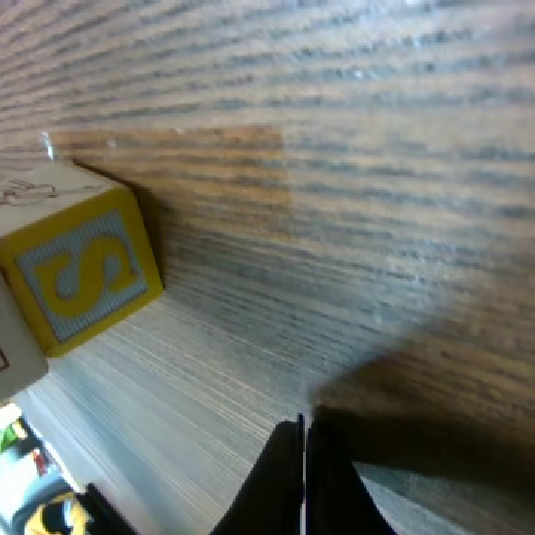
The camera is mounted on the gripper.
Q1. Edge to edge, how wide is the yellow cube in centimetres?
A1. 2.9 cm

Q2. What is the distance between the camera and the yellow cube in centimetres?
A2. 9.3 cm

